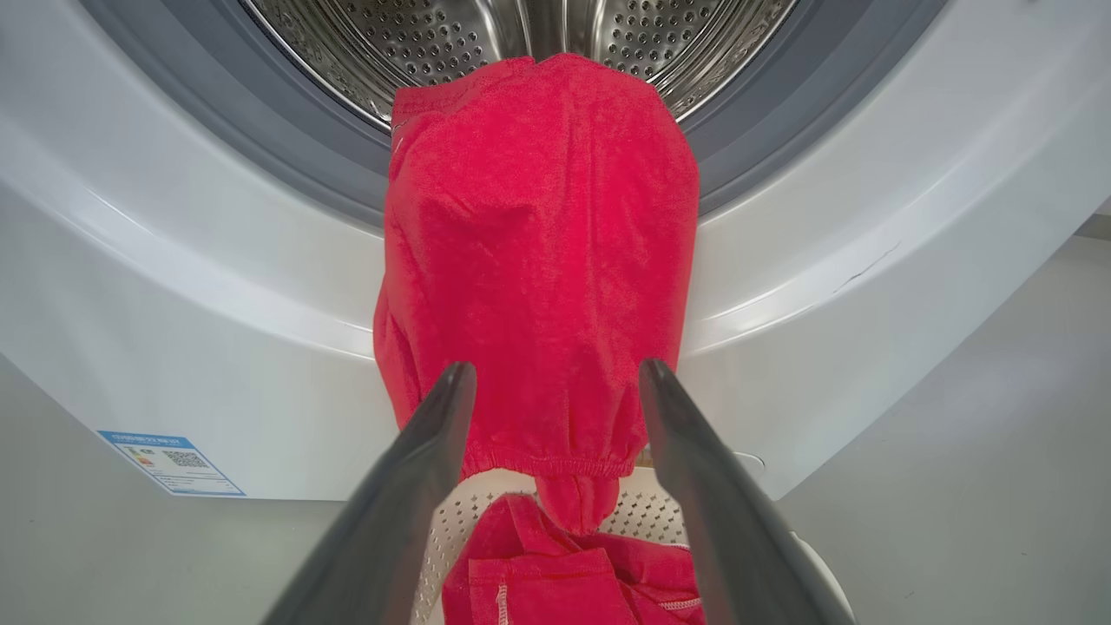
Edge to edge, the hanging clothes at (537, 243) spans 14 cm.
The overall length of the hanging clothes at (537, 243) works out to 21 cm.
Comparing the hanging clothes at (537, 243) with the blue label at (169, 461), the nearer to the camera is the hanging clothes.
